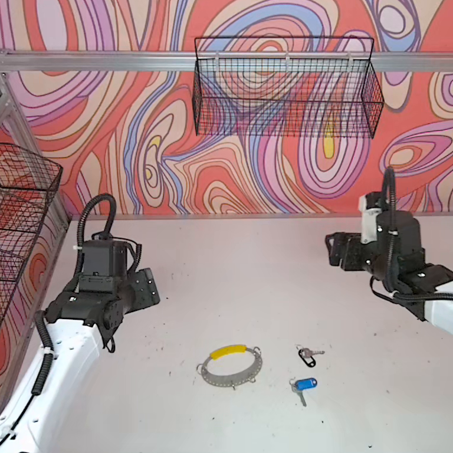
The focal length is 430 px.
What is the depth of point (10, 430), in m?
0.43
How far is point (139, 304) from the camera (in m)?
0.75
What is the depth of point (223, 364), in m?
0.95
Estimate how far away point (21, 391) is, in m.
0.46
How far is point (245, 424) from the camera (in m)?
0.87
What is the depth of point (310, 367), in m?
0.94
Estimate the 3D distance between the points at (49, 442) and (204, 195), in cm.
87.0
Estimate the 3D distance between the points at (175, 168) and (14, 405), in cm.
82.0
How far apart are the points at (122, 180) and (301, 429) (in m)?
0.79
